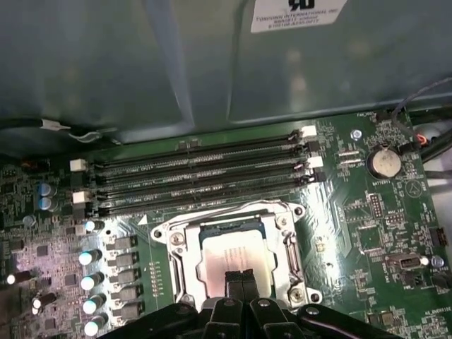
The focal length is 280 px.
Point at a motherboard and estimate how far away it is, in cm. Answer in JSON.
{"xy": [96, 236], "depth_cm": 18.1}
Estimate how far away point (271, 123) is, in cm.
19.6
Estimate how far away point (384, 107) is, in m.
0.200
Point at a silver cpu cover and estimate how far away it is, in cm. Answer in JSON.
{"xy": [207, 247], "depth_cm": 17.6}
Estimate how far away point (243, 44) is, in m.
0.103
